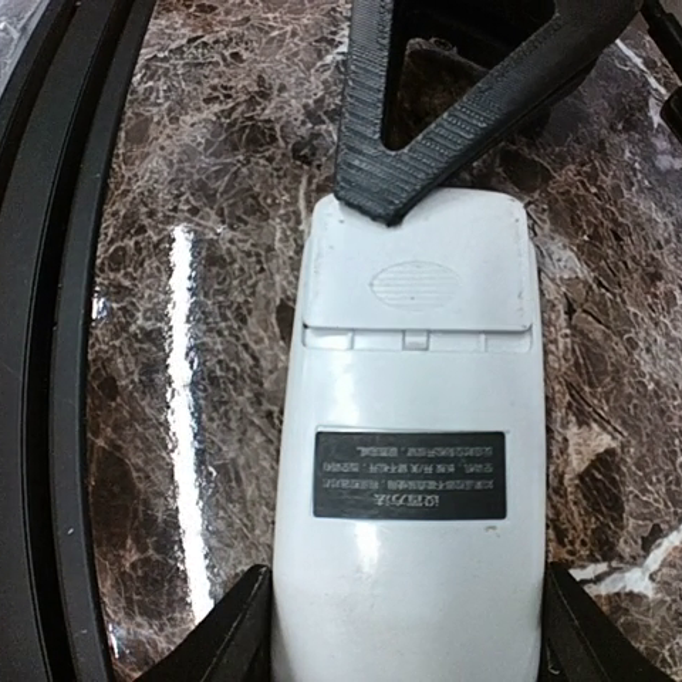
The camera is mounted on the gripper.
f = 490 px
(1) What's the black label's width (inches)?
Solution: 0.6 inches
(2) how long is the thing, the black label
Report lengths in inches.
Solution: 1.4 inches
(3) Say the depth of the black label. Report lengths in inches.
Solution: 3.5 inches
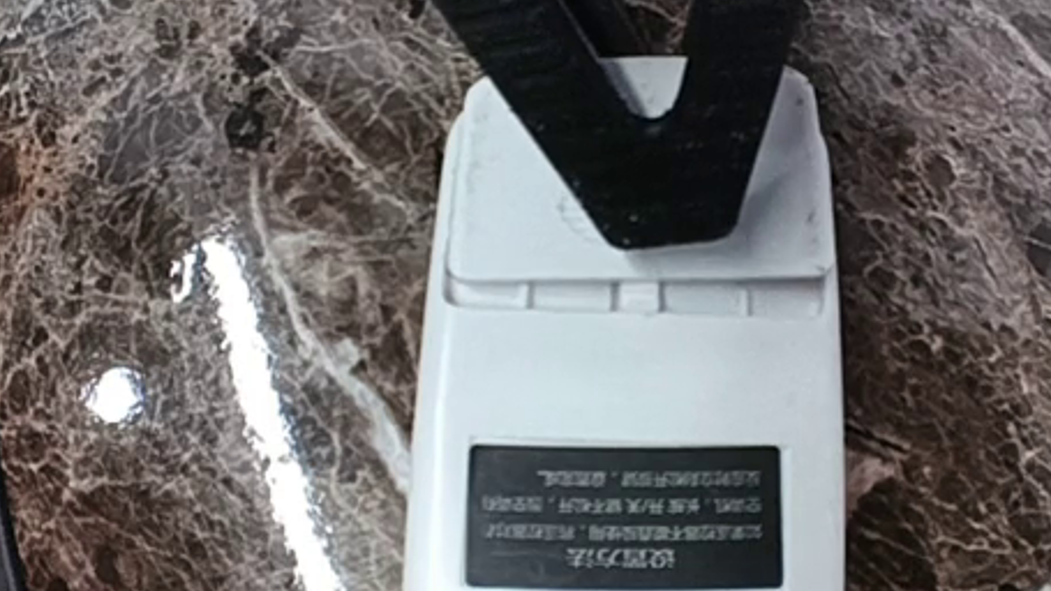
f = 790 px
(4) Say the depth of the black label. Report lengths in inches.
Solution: 3.5 inches
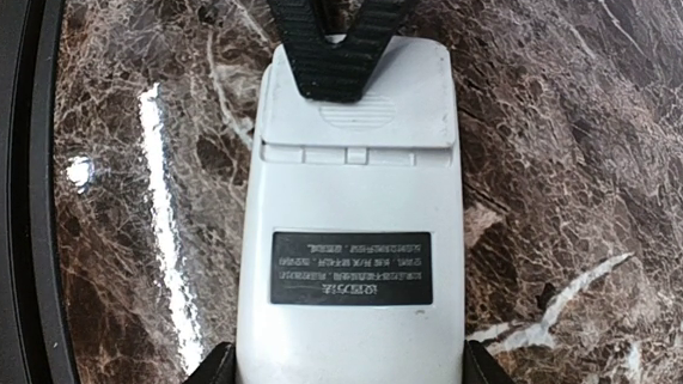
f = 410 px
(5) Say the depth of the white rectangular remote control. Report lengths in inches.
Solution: 3.4 inches
